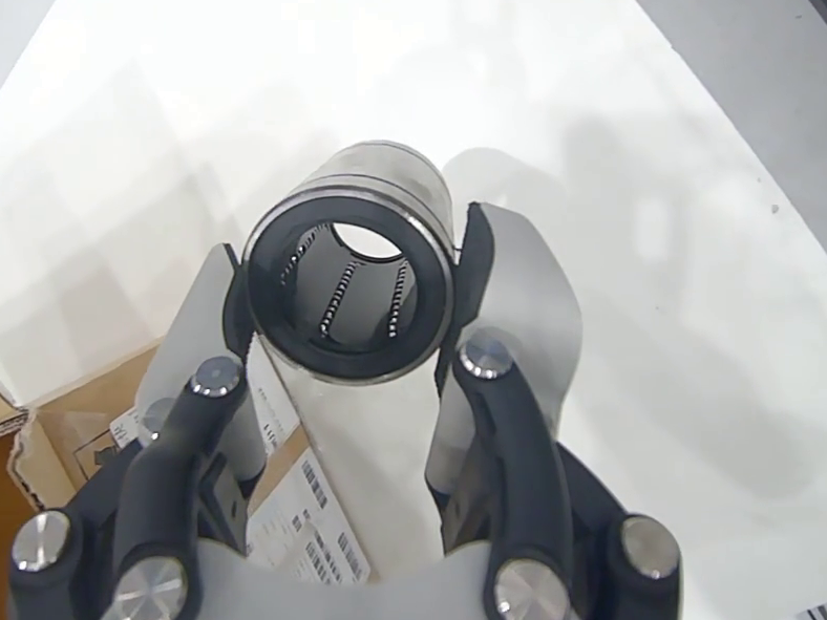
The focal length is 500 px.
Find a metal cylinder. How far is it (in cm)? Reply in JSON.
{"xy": [352, 261], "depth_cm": 14.5}
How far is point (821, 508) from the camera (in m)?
0.24
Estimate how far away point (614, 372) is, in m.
0.27
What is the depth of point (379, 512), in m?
0.35
